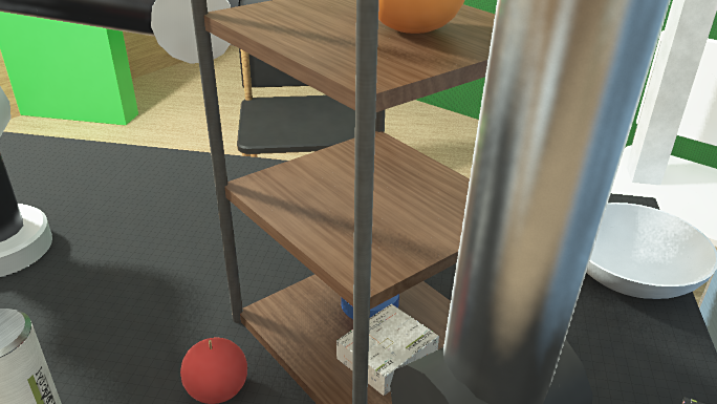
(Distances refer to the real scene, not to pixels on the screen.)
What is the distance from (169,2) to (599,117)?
1.970ft

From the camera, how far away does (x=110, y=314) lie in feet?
2.40

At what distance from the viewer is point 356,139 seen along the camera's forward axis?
407 mm

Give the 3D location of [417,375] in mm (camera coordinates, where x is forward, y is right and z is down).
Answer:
(429, 40, 118)

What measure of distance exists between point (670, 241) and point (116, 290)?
2.326ft

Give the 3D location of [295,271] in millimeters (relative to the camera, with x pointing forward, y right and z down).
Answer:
(804, -81, 88)

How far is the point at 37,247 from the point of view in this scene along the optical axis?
807mm

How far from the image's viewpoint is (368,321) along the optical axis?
49.2cm

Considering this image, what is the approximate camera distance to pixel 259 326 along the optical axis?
70.0 cm

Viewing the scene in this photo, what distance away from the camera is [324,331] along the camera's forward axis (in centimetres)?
69.5

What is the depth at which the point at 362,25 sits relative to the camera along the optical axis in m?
0.37

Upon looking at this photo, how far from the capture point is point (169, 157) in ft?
3.46

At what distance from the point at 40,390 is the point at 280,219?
26.1cm
